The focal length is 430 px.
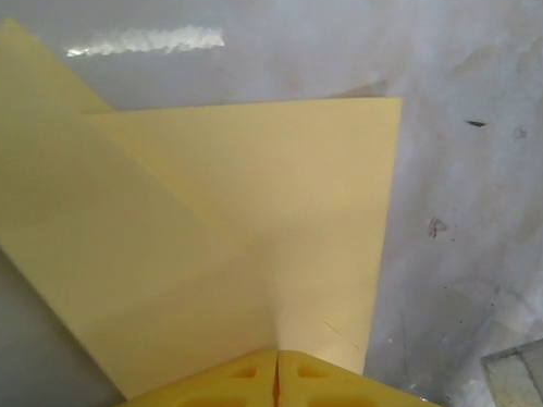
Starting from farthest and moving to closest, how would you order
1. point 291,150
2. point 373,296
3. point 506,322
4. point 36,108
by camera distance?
point 506,322, point 373,296, point 291,150, point 36,108

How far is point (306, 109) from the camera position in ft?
0.257

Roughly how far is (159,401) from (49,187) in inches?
1.49

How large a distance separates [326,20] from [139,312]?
59mm

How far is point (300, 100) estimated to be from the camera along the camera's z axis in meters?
0.077

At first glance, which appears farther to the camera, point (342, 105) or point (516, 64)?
point (516, 64)

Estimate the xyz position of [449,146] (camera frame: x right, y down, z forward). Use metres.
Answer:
(0.049, -0.016, 0.118)

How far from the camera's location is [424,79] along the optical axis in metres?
0.101

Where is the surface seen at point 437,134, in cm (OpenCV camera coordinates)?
(4.4, -1.8, 11.2)

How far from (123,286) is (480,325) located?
0.169 meters

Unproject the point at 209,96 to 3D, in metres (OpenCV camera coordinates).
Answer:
(-0.009, -0.016, 0.065)

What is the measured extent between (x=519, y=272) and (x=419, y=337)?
0.089 m

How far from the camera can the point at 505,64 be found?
127 mm

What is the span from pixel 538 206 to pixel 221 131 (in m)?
0.175

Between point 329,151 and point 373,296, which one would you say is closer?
point 329,151

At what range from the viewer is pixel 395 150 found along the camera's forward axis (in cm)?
10.1

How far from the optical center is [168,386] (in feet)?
0.238

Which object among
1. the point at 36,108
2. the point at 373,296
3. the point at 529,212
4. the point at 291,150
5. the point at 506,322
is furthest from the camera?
the point at 506,322

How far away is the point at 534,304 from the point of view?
23.7 cm

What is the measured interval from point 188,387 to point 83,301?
0.080ft

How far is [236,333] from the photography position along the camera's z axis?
3.27 inches

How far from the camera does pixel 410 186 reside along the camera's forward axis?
110mm

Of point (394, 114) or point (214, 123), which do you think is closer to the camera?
point (214, 123)
